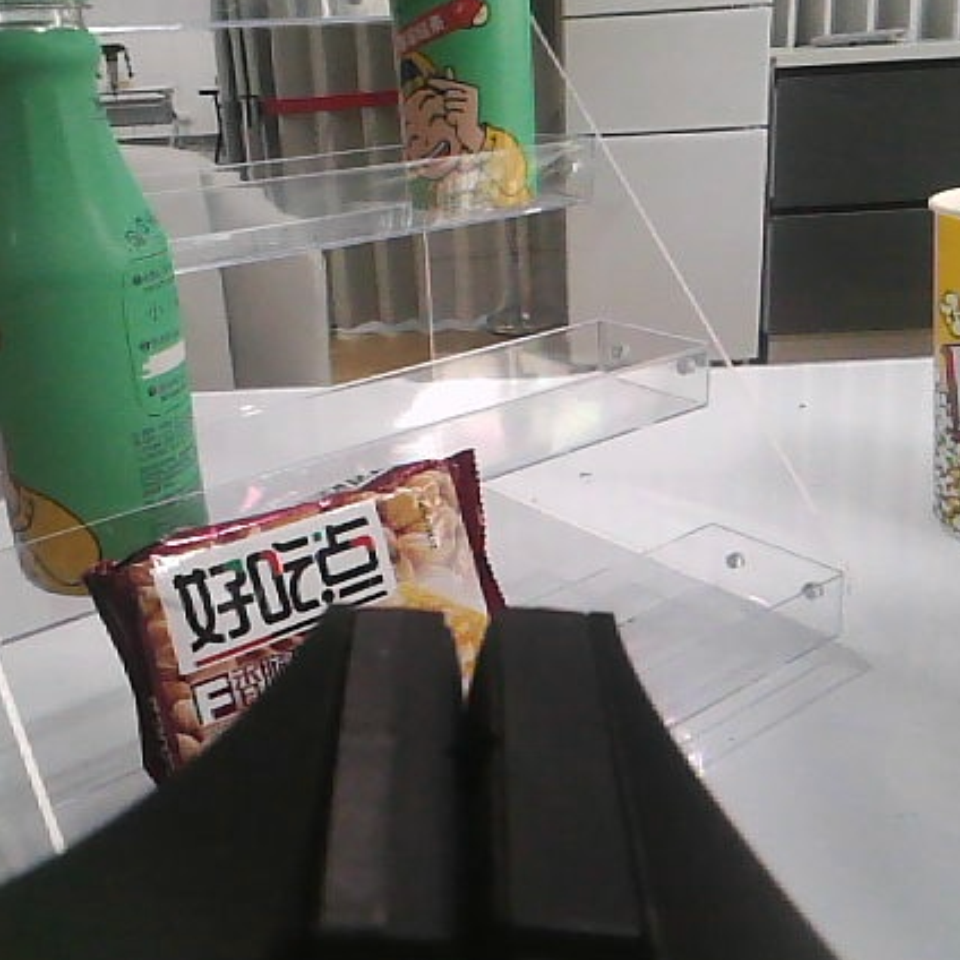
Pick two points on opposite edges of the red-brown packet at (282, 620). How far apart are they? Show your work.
Real size ≈ 13.2 cm
Edges: (127, 669), (486, 557)
Size in the image = √((486 - 127)² + (669 - 557)²) = 376 px
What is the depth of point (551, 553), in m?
0.615
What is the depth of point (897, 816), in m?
0.397
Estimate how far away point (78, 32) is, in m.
0.336
